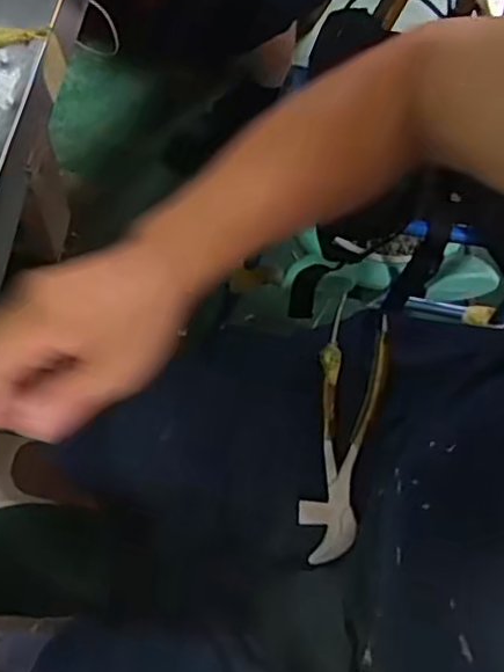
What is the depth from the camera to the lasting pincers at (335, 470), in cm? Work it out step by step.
Opposite edges: (342, 306), (307, 562)
True size across the line of sight: about 20.5 cm
Size in the image = sqrt((342 - 307)^2 + (562 - 306)^2) = 258 px
Focal length: about 680 px
Depth = focal length * true size / size in the image = 680 * 20.5 / 258 = 54.0 cm
